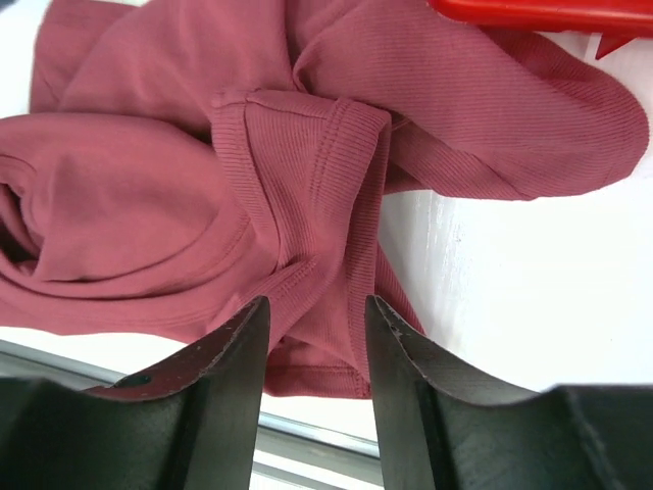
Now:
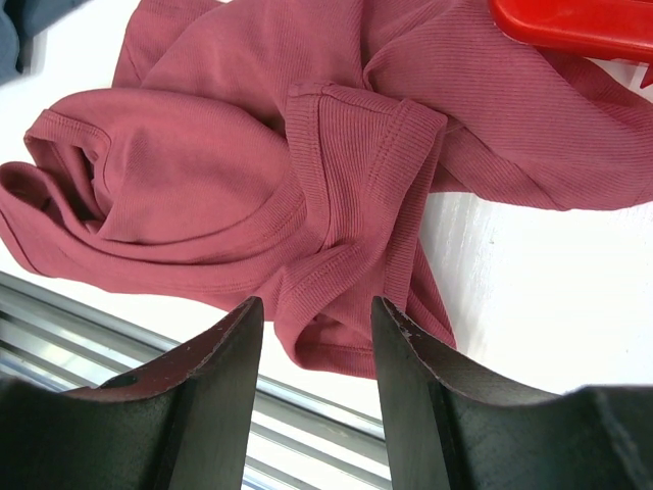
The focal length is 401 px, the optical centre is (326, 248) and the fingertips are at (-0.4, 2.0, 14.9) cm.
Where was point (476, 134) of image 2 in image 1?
[425, 128]
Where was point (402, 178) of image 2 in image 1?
[347, 187]
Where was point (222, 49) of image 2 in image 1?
[140, 60]
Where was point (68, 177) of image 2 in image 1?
out of view
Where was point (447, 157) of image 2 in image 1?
[399, 155]
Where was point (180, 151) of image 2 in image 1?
[110, 177]
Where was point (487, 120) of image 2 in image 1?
[434, 113]
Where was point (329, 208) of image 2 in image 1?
[276, 225]
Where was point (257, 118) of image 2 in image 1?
[189, 133]
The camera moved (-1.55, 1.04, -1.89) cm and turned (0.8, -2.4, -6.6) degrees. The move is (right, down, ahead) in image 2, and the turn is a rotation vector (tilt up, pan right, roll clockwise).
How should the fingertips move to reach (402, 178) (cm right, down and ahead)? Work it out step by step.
Match in image 1: (347, 187)
Lens distortion: small
Corrected for the turn = (347, 187) rotated by (-0.8, 2.4, 6.6) degrees = (370, 196)
Shift in x = 370 - 402 = -32 px
Pixels from centre = 370 - 326 = 44 px
Depth = (focal length × move right - pixels from centre × move ahead) / shift = (401 × (-1.55) - 44 × (-1.89)) / (-32) = (-621.55 - (-83.16)) / (-32) = -538.39 / (-32) = 16.8 cm
Right of the camera = (x - centre x) × depth / focal length = (402 - 326) × 16.8 / 401 = 3.2 cm
Down from the camera = (y - centre y) × depth / focal length = (178 - 248) × 16.8 / 401 = -2.9 cm
From the fingertips = (right, down, depth) - fingertips = (3.2, -2.9, 16.8) - (-0.4, 2.0, 14.9) = (3.6, -4.9, 1.9) cm
Is that point where the fingertips would close? no
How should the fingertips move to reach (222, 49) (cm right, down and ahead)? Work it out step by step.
Match in image 1: (140, 60)
Lens distortion: small
Corrected for the turn = (140, 60) rotated by (-0.8, 2.4, 6.6) degrees = (183, 51)
Shift in x = 183 - 222 = -39 px
Pixels from centre = 183 - 326 = -143 px
Depth = (focal length × move right - pixels from centre × move ahead) / shift = (401 × (-1.55) - (-143) × (-1.89)) / (-39) = (-621.55 - 270.27) / (-39) = -891.82 / (-39) = 22.9 cm
Right of the camera = (x - centre x) × depth / focal length = (222 - 326) × 22.9 / 401 = -5.9 cm
Down from the camera = (y - centre y) × depth / focal length = (49 - 248) × 22.9 / 401 = -11.4 cm
From the fingertips = (right, down, depth) - fingertips = (-5.9, -11.4, 22.9) - (-0.4, 2.0, 14.9) = (-5.5, -13.4, 8.0) cm
Is that point where the fingertips would close? no
